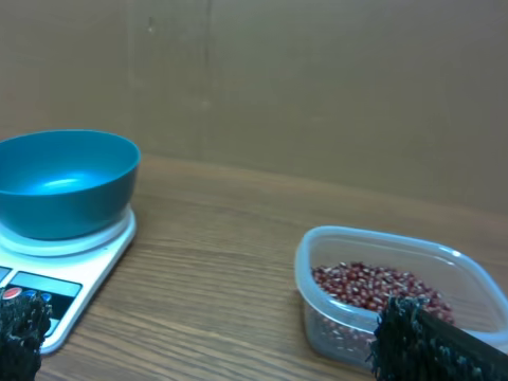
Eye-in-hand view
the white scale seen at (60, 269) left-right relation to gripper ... Left.
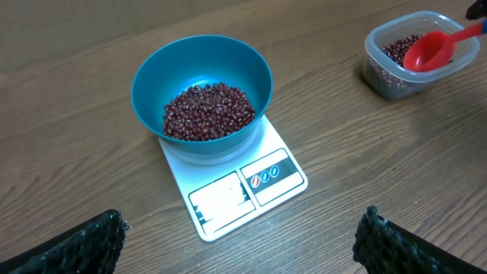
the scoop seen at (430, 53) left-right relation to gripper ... Right.
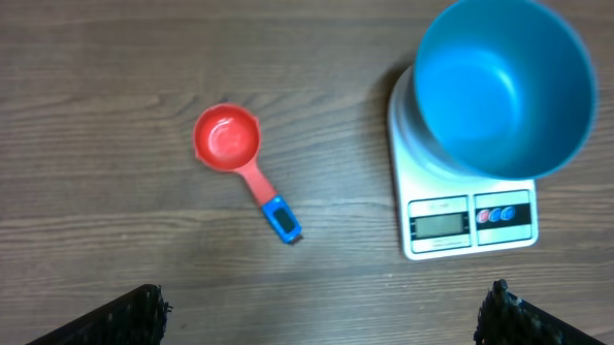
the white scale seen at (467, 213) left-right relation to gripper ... Right.
